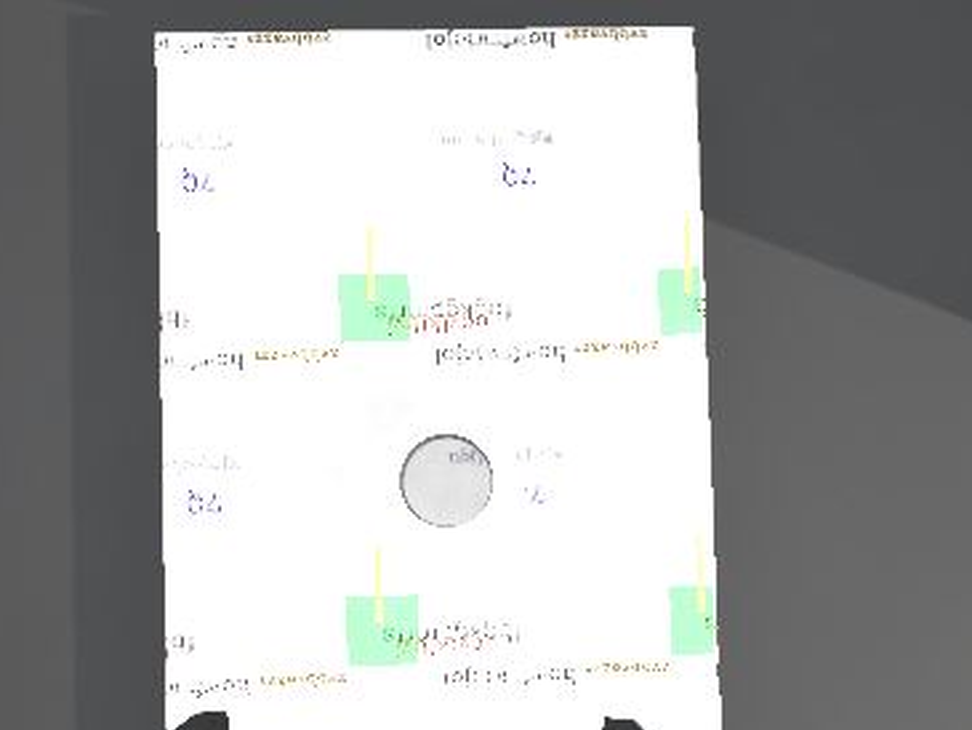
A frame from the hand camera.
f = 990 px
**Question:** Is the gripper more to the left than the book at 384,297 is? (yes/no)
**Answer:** No.

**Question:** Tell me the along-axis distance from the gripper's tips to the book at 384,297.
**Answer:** About 171 mm.

